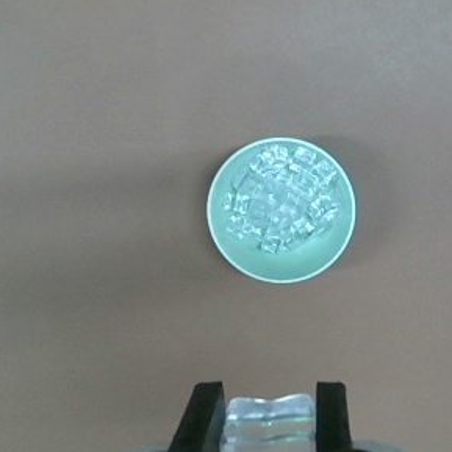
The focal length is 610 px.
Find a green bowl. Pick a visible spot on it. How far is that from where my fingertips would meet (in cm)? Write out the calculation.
Where the fingertips would meet: pixel (268, 415), depth ≈ 16.4 cm
Green bowl: pixel (307, 261), depth ≈ 57.1 cm
Ahead = object depth − fingertip depth = 57.1 − 16.4 = 40.7 cm
Right of the fingertips ≈ 1.0 cm
Down from the fingertips ≈ 0.3 cm
Distance = √(ahead² + right² + down²) = √(40.7² + 1.0² + 0.3²) = 40.7 cm
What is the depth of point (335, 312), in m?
0.619
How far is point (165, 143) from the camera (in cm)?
58.8
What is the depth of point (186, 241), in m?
0.605
